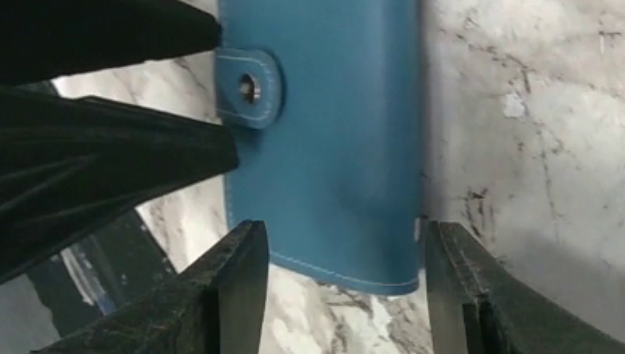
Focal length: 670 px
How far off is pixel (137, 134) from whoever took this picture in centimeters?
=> 16.9 cm
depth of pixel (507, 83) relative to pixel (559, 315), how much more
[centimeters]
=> 6.5 cm
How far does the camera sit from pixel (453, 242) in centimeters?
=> 12.4 cm
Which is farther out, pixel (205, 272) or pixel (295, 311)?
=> pixel (295, 311)
